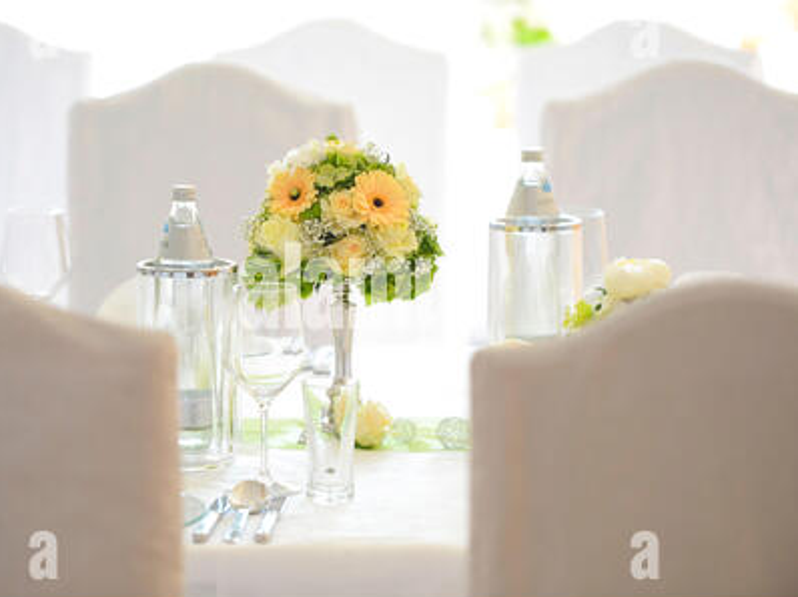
| breadth of the white chair cover at pixel <173, 151> | 0.4m |
| breadth of the flower bouquet at pixel <341, 233> | 0.2m |
| the stemmed glass at pixel <265, 349> maximum length | 0.2m |
| the silver spoon at pixel <245, 507>–the white chair cover at pixel <173, 151> distance | 1.3m |
| depth reading for the silver spoon at pixel <245, 507> | 2.1m |
